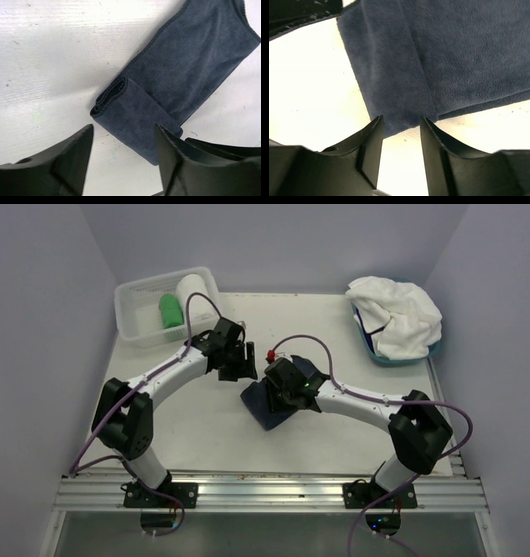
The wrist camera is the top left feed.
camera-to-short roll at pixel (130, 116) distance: 0.22 m
